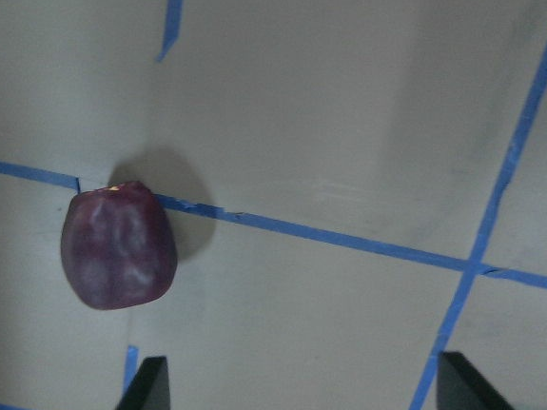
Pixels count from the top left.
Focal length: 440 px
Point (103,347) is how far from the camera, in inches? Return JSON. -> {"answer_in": 14.9}
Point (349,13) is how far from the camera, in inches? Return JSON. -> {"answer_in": 11.0}
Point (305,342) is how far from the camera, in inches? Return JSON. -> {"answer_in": 14.3}
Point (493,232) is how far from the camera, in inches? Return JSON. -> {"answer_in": 12.7}
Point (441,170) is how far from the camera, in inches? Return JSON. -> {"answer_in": 12.2}
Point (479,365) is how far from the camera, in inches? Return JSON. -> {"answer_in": 14.2}
